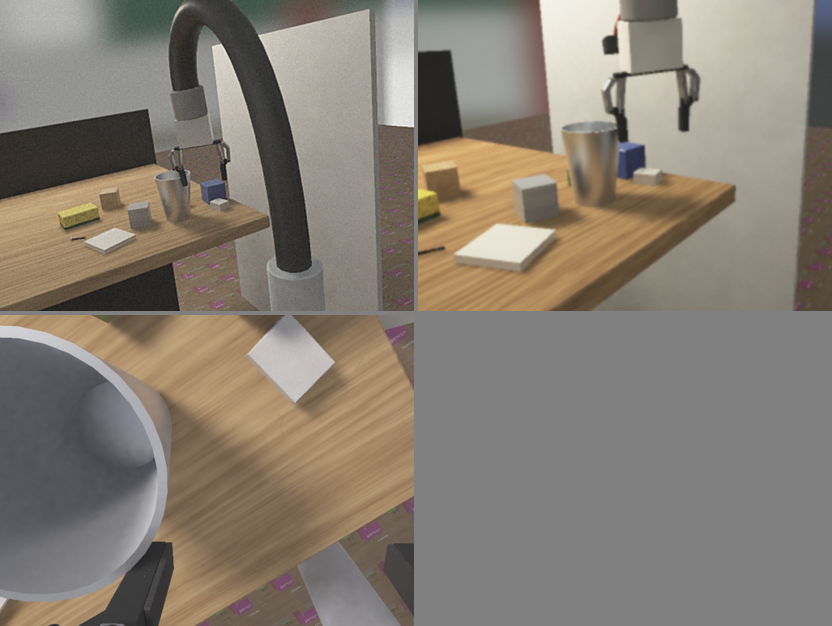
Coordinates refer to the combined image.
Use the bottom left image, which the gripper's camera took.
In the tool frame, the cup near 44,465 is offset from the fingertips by 11.4 cm left, 1.9 cm up and 4.7 cm forward.
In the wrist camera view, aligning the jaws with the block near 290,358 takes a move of 1.3 cm right and 7.0 cm up.
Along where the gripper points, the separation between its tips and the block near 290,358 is 8.3 cm.
